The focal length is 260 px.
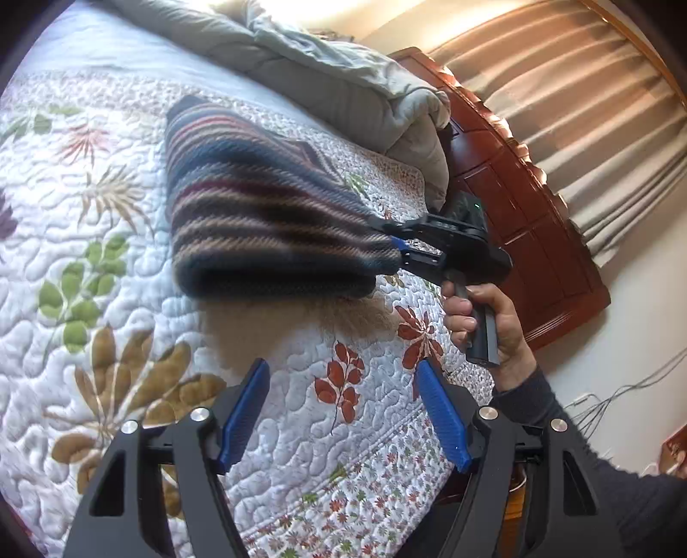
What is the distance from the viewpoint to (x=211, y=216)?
16.4cm

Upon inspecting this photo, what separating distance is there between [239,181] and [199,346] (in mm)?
129

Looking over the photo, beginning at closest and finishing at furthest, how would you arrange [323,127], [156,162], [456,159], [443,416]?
[443,416] → [156,162] → [323,127] → [456,159]

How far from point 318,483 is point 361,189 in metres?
0.559

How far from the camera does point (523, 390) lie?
25.7 cm

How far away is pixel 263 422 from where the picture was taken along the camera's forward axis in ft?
0.600

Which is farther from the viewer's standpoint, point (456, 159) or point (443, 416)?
point (456, 159)

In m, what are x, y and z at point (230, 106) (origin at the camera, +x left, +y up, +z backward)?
(0.220, 0.364, -0.387)

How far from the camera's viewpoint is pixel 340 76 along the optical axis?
576mm

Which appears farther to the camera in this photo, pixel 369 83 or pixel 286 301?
pixel 369 83

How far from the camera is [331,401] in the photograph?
0.241 meters

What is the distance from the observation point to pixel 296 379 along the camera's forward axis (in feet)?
0.735

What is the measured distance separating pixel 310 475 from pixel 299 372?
0.316 ft

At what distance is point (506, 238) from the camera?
3.065 feet

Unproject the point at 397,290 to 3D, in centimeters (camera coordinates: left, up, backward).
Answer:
(-9.0, 0.3, -43.9)

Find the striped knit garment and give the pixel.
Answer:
[265, 223]

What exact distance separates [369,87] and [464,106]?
2.421ft

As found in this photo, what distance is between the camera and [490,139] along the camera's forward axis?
3.144 ft
